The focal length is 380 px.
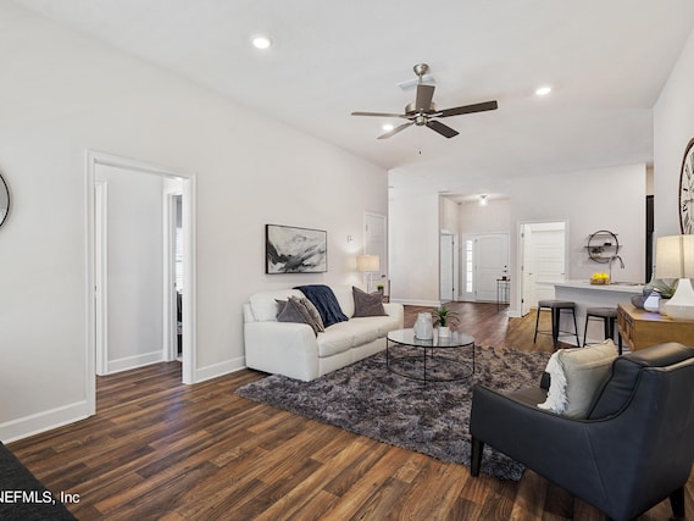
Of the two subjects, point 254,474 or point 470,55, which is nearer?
point 254,474

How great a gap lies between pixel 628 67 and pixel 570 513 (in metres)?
3.73

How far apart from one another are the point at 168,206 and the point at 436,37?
133 inches

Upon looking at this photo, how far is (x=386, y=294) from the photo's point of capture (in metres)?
7.09

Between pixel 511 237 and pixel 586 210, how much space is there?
4.62ft

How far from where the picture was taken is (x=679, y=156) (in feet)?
11.6

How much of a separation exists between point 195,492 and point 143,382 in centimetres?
217

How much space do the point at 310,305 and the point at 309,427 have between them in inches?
66.4

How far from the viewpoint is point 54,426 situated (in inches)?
108

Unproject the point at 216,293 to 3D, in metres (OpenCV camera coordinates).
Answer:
(-1.38, 0.35, 4.00)

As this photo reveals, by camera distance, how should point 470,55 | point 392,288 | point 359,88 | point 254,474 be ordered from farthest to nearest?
point 392,288
point 359,88
point 470,55
point 254,474

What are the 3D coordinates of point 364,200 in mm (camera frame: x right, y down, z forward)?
(279, -1007, 6461)

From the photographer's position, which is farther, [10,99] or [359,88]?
[359,88]

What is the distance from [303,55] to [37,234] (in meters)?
2.50

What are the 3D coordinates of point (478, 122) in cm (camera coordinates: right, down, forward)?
(168, -176, 495)

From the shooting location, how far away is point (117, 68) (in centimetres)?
313

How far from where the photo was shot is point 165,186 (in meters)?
4.51

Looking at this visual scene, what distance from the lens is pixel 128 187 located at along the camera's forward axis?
13.9 ft

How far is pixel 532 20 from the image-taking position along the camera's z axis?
2827 millimetres

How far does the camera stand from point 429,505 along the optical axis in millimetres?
1934

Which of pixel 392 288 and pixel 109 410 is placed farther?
pixel 392 288

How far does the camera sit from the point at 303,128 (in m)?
5.05

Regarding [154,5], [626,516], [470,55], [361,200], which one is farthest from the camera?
[361,200]
